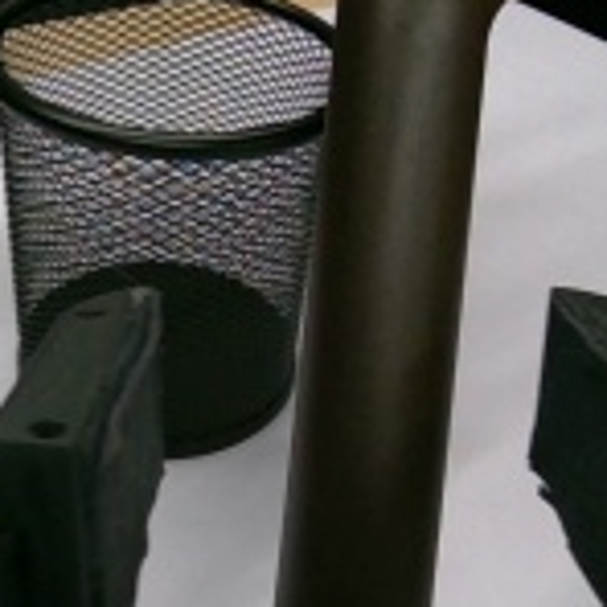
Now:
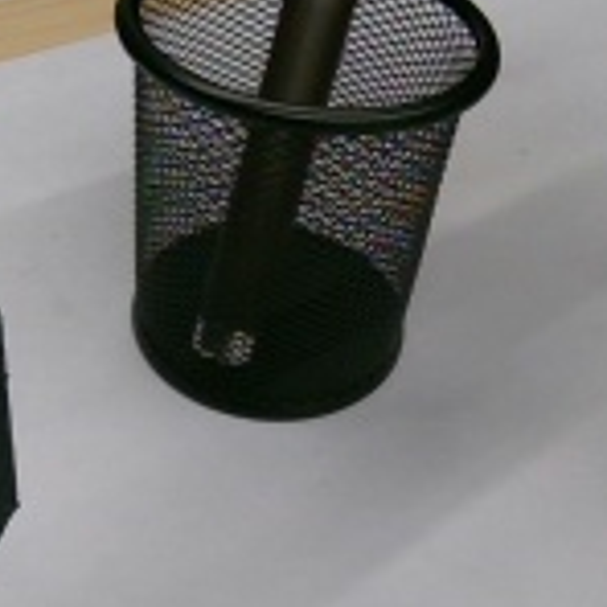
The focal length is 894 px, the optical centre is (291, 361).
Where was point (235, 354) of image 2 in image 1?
hidden
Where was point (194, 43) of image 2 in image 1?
[77, 76]
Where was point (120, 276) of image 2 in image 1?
[13, 315]
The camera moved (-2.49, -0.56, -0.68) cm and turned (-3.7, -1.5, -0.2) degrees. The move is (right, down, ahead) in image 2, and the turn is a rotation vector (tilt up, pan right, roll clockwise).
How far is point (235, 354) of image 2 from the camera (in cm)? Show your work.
Same point in image 1: hidden, so can't triangulate
Depth by eye ~ 23.8 cm
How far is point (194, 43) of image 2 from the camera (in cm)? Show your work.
Same point in image 1: (77, 76)
Lens distortion: small
Without the rotation = (77, 76) rotated by (3.7, 1.5, 0.2) degrees = (98, 12)
Shift in x = 98 - 194 = -96 px
Pixels from centre = 98 - 291 = -193 px
Depth = (focal length * move right - pixels from centre * move ahead) / shift = (894 * (-2.49) - (-193) * (-0.68)) / (-96) = (-2226.06 - 131.24) / (-96) = -2357.3 / (-96) = 24.6 cm
